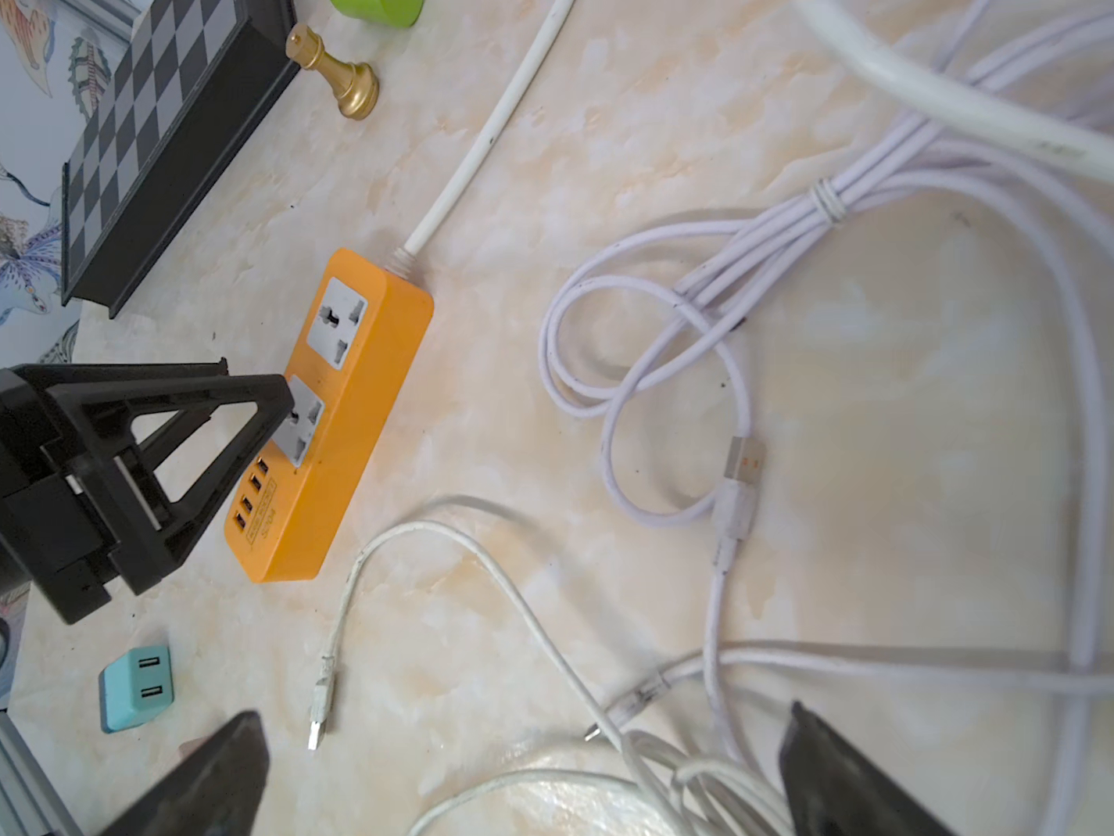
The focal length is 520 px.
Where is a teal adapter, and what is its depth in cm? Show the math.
Pixel: (136, 689)
Edge pixels: (99, 692), (172, 684)
Size in pixels = √((172 - 99)² + (692 - 684)²) = 73 px
Real size ≈ 4.6 cm
Depth = focal length · real size / size in pixels = 520 · 4.6 / 73 = 32.8 cm
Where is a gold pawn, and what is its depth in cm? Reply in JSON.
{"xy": [355, 83], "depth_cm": 29.2}
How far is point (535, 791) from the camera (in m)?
0.196
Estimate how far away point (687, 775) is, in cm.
14.2
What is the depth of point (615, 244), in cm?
20.2
